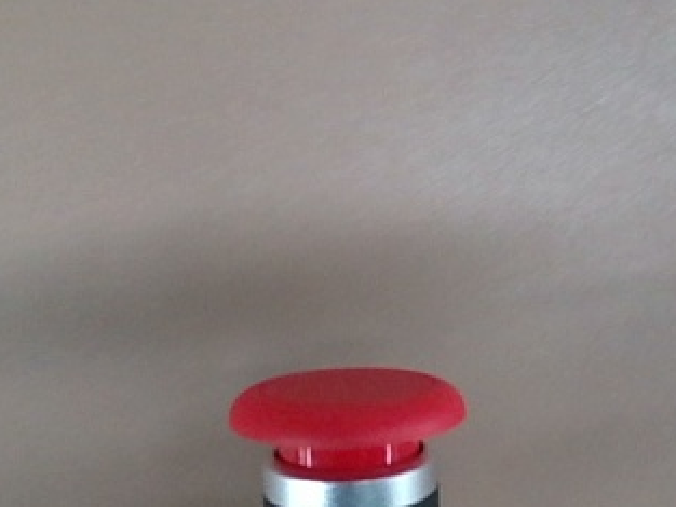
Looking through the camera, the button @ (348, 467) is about 12.6 centimetres away.
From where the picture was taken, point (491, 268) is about 22.1 centimetres away.
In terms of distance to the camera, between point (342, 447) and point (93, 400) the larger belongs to point (93, 400).
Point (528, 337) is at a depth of 22.1 centimetres.
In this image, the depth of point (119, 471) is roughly 23.3 centimetres.
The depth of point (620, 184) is 21.7 centimetres.
